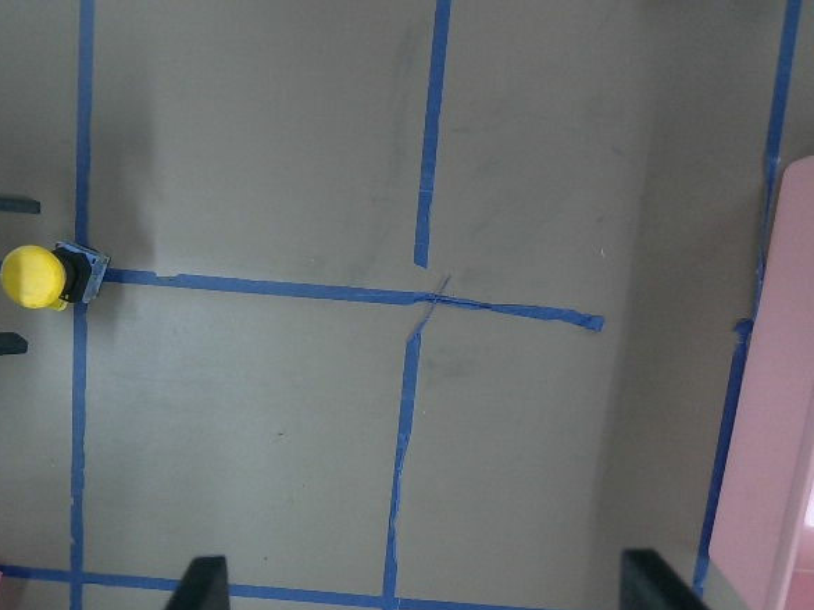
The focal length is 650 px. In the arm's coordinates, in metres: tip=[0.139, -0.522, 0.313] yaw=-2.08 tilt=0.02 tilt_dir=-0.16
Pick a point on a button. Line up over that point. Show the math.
Button: pixel (39, 275)
Where the gripper would land: (395, 377)
Offset right in the image ≈ -0.213 m
Offset up in the image ≈ 0.079 m
Image right, in the arm's axes = (cos(yaw), sin(yaw)) = (cos(-2.08), sin(-2.08)) = (-0.487, -0.873)
Image up, in the arm's axes = (-sin(yaw), cos(yaw)) = (0.873, -0.487)
Move = offset right × image right + offset up × image up = -0.213 × (-0.487, -0.873) + 0.079 × (0.873, -0.487) = (0.173, 0.147) m
Target = tip + move = (0.139, -0.522) + (0.173, 0.147) = (0.312, -0.375) m
Distance to move = √(0.173² + 0.147²) = 0.227 m
Lined up before the move (within 0.02 m)? 0.227 ≥ 0.02, so no
